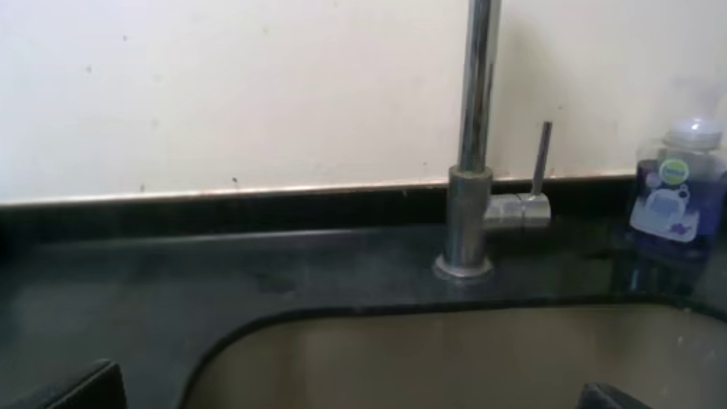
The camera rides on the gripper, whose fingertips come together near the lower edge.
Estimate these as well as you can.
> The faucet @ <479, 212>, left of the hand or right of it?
right
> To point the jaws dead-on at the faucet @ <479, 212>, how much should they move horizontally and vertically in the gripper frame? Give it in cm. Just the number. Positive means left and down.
-10.2, 9.0
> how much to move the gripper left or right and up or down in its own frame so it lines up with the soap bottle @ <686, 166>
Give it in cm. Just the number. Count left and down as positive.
-28.5, 6.2
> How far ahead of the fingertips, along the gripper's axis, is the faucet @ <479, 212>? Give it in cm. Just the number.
27.8
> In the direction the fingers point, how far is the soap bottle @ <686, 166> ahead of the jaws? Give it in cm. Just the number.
31.3
